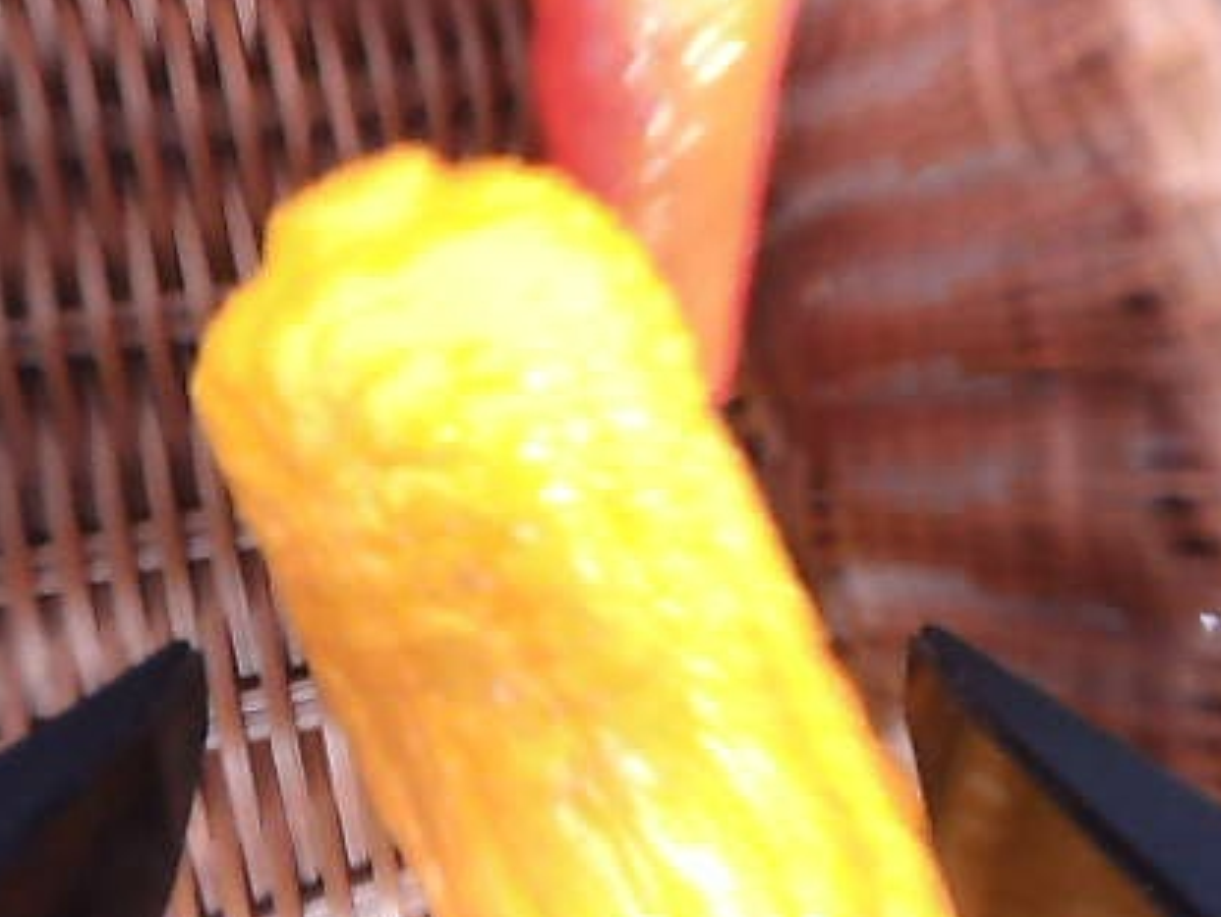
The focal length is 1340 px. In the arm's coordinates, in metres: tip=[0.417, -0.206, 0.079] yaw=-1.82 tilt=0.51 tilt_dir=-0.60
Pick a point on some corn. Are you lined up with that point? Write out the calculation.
Corn: pixel (567, 673)
Where the gripper would land: (572, 671)
Error right in the image ≈ -0.002 m
Error up in the image ≈ 0.000 m
Image right, in the arm's axes = (cos(yaw), sin(yaw)) = (cos(-1.82), sin(-1.82)) = (-0.247, -0.969)
Image up, in the arm's axes = (-sin(yaw), cos(yaw)) = (0.969, -0.247)
Move = error right × image right + error up × image up = -0.002 × (-0.247, -0.969) + 0.000 × (0.969, -0.247) = (0.000, 0.002) m
Goal = tip + move = (0.417, -0.206) + (0.000, 0.002) = (0.417, -0.204) m
Length of the move = √(0.000² + 0.002²) = 0.002 m
Lined up (within 0.02 m)? 0.002 < 0.02, so yes
